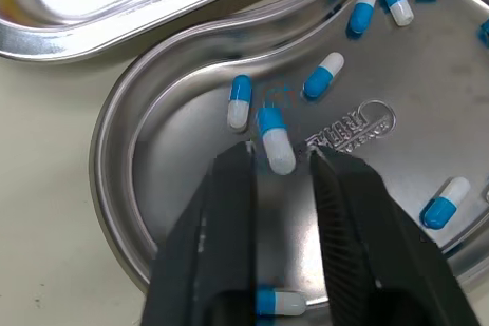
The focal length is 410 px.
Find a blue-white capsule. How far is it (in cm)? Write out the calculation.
Location: (328, 69)
Edge pixels: (306, 96), (340, 54)
Size in the image = sqrt((340 - 306)^2 + (96 - 54)^2) = 54 px
Actual size ≈ 2.1 cm
Distance from the camera = focal length * actual size / size in the image = 410 * 2.1 / 54 = 15.9 cm
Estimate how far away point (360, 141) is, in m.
0.15
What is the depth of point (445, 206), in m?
0.14
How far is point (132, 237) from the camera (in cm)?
12.8
